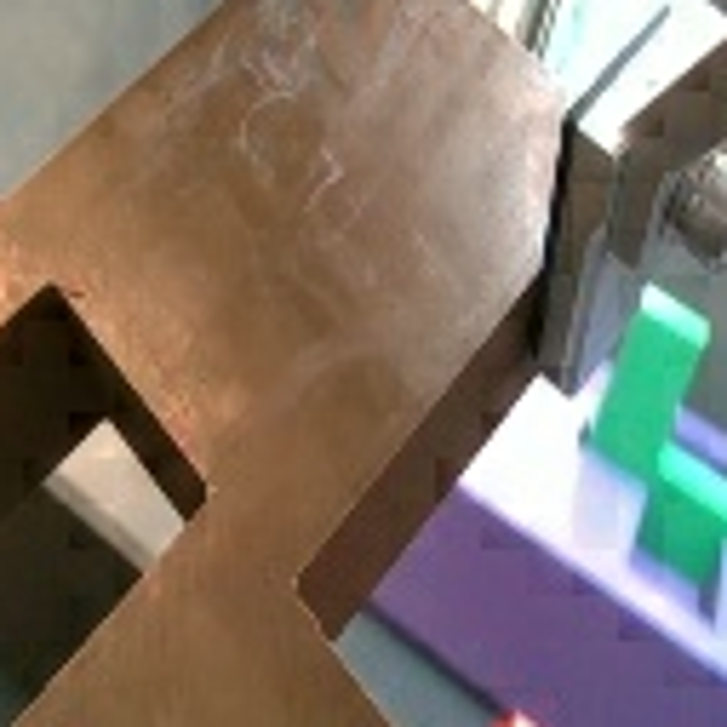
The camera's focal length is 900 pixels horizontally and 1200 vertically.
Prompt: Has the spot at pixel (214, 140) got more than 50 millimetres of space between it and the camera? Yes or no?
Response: Yes.

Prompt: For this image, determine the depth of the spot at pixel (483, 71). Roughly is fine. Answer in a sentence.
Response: The photo places the spot at pixel (483, 71) at a depth of 141 millimetres.

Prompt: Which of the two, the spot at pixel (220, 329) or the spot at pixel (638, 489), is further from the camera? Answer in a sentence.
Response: Of the pair the spot at pixel (220, 329) and the spot at pixel (638, 489), the one farther out is the spot at pixel (638, 489).

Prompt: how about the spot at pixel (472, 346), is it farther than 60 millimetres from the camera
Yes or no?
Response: Yes.

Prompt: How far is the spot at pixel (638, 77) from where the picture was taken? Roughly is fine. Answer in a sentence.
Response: The z-distance from the camera to the spot at pixel (638, 77) is 109 millimetres.

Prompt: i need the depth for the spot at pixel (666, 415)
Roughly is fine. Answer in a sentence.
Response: From the lens, the spot at pixel (666, 415) is about 379 millimetres away.

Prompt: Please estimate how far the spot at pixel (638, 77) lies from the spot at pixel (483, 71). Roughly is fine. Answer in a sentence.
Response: A straight line from the spot at pixel (638, 77) to the spot at pixel (483, 71) would be 37 millimetres long.

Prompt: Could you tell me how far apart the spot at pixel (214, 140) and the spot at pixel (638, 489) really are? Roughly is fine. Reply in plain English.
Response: Straight-line distance, the spot at pixel (214, 140) to the spot at pixel (638, 489): 292 millimetres.

